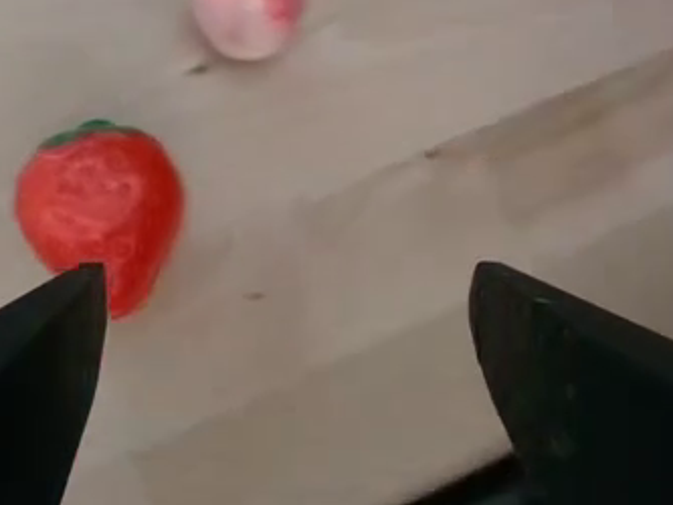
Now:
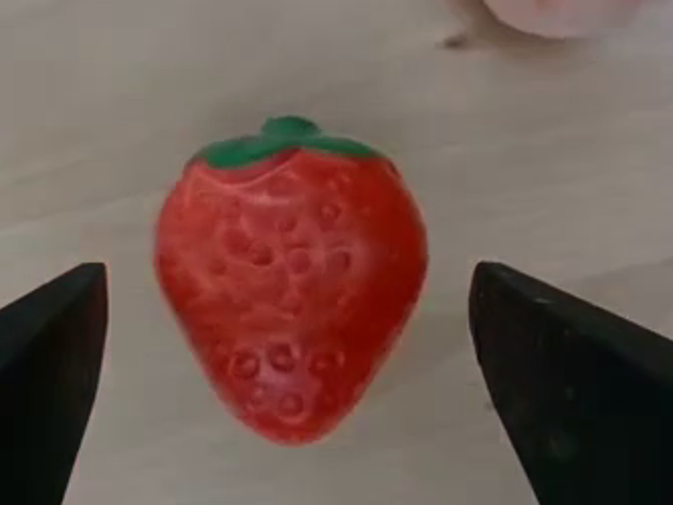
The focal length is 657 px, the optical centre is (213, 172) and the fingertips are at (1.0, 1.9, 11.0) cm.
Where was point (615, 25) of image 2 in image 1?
[283, 49]
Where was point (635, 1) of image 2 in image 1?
[282, 35]
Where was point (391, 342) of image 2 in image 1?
[168, 241]
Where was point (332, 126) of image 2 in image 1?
[121, 122]
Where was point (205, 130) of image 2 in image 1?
[42, 131]
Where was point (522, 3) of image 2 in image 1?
[226, 41]
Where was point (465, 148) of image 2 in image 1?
[212, 133]
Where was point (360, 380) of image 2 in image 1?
[151, 264]
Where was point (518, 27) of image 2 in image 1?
[229, 55]
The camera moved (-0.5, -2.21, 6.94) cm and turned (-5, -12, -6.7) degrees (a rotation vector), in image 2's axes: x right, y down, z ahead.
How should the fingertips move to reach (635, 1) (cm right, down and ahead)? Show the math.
Match in image 1: (282, 35)
Lens distortion: small
With the camera's turn undone = (282, 35) rotated by (5, 12, 6.7) degrees = (450, -16)
Parallax in x = 450 - 635 = -185 px
Pixels from centre = 450 - 213 = 237 px
Depth = (focal length × move right - pixels from centre × move ahead) / parallax = (657 × (-0.5) - 237 × 6.94) / (-185) = (-328.5 - 1644.78) / (-185) = -1973.28 / (-185) = 10.7 cm
Right of the camera = (x - centre x) × depth / focal length = (635 - 213) × 10.7 / 657 = 6.9 cm
Down from the camera = (y - centre y) × depth / focal length = (1 - 172) × 10.7 / 657 = -2.8 cm
Offset = (right, down, depth) - fingertips = (6.9, -2.8, 10.7) - (1.0, 1.9, 11.0) = (5.9, -4.7, -0.3) cm
Between the fingers? no
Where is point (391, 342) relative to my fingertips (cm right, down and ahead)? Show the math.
Match in image 1: (168, 241)
Lens distortion: small
With the camera's turn undone = (168, 241) rotated by (5, 12, 6.7) degrees = (302, 186)
Parallax in y = 186 - 342 = -156 px
Pixels from centre = 186 - 172 = 14 px
Depth = (focal length × move down - pixels from centre × move ahead) / parallax = (657 × (-2.21) - 14 × 6.94) / (-156) = (-1451.97 - 97.16) / (-156) = -1549.13 / (-156) = 9.9 cm
Right of the camera = (x - centre x) × depth / focal length = (391 - 213) × 9.9 / 657 = 2.7 cm
Down from the camera = (y - centre y) × depth / focal length = (342 - 172) × 9.9 / 657 = 2.6 cm
Offset = (right, down, depth) - fingertips = (2.7, 2.6, 9.9) - (1.0, 1.9, 11.0) = (1.7, 0.7, -1.1) cm
Between the fingers? yes
